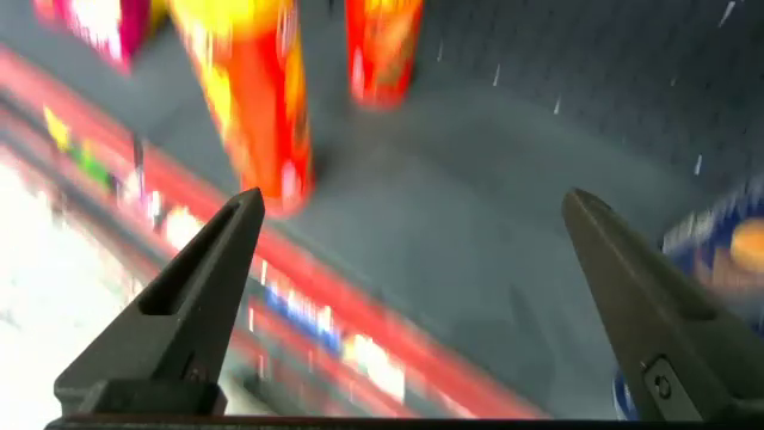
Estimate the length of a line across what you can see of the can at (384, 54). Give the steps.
Real span: about 6.3 cm
Endpoints: (349, 54), (413, 54)
Span in the image = 413 - 349 = 64 px
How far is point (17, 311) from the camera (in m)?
1.179
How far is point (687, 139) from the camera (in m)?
0.379
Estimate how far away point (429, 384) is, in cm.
29.8
